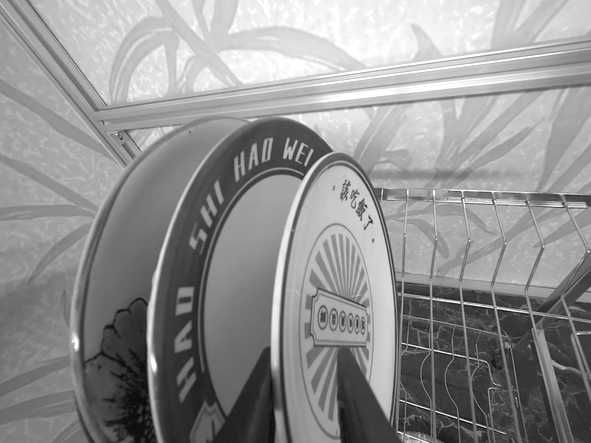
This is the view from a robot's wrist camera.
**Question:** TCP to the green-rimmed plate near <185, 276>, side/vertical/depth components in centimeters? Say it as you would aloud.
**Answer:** Four centimetres to the left / three centimetres up / one centimetre forward.

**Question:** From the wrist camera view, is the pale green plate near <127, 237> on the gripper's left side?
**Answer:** Yes.

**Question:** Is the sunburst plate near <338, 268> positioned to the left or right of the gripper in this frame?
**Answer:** Right.

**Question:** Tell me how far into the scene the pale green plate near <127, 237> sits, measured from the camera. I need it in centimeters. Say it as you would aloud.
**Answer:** Ten centimetres.

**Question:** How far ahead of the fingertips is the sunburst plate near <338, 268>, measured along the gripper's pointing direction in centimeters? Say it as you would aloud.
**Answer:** Five centimetres.

